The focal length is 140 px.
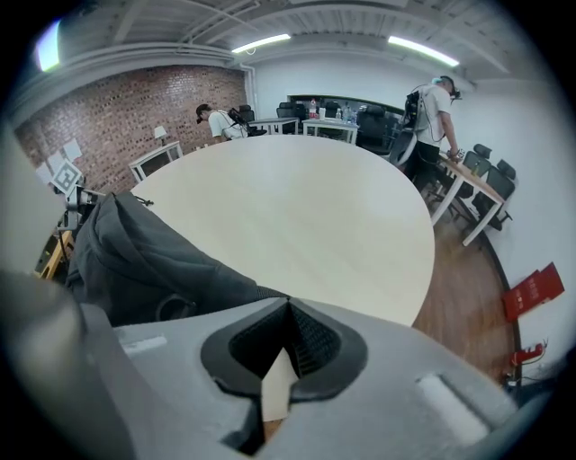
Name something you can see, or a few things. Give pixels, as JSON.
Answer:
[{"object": "bag", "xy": [135, 261]}]

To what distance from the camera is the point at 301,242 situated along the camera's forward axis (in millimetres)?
179

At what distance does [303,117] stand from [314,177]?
14.727 feet

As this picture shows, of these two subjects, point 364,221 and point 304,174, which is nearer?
point 364,221

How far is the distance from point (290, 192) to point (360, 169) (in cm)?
22.7

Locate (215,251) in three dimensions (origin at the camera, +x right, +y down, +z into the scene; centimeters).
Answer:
(-10.1, 2.6, 17.2)

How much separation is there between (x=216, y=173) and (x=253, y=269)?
0.339 metres

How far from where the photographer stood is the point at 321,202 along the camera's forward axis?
9.36 inches

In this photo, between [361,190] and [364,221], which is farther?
[361,190]

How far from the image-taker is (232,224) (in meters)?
0.207

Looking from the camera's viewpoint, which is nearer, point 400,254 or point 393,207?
point 400,254

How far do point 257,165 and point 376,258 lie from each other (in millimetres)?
373

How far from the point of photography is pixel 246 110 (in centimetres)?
268.2

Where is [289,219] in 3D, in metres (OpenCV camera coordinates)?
(0.000, -0.020, 0.209)

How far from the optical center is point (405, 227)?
0.612 ft

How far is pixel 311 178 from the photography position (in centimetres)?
30.2

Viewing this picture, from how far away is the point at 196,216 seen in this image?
226 millimetres

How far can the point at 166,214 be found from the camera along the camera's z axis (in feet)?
0.787
